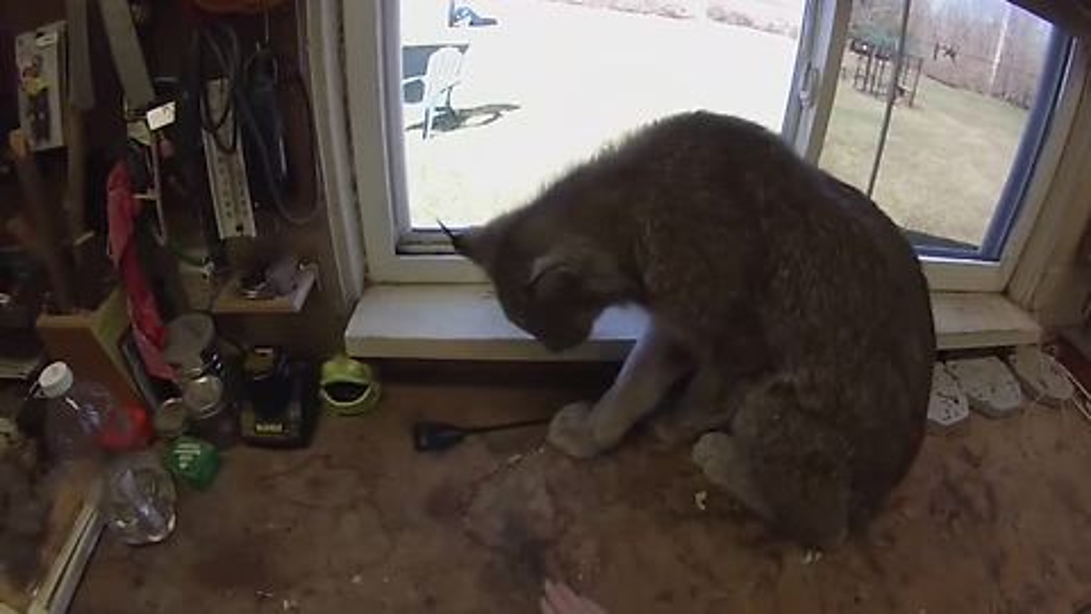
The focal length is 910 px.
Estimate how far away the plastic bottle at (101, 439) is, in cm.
139.6
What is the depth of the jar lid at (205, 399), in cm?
145.8
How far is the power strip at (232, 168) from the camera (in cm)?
130.5
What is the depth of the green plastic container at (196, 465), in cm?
142.5
